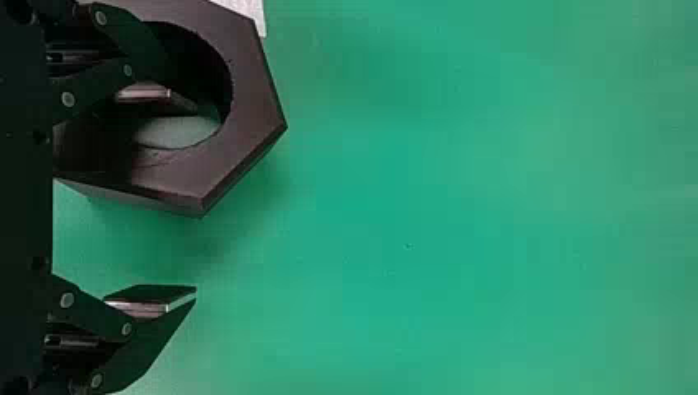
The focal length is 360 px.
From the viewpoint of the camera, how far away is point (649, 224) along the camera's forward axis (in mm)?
336

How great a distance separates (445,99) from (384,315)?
151 mm

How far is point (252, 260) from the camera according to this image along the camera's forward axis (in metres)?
0.183

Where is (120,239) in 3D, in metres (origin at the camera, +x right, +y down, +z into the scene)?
(-0.106, 0.018, 0.163)

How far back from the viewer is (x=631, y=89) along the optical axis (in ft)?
1.150

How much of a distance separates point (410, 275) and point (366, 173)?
6.8 centimetres

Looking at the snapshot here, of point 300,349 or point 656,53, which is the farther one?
point 656,53

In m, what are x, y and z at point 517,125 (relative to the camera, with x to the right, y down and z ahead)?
(0.130, -0.058, 0.275)

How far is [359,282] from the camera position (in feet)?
0.673

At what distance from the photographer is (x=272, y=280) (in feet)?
0.610

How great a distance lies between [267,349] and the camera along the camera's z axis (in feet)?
0.591

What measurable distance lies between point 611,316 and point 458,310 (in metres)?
0.164

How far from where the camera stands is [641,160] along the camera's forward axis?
34.3cm

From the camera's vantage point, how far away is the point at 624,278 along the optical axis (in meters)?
0.309

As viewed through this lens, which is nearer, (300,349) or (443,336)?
(300,349)

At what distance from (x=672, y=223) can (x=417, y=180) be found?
0.308m

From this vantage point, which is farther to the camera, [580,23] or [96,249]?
[580,23]

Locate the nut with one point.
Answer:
(251, 124)
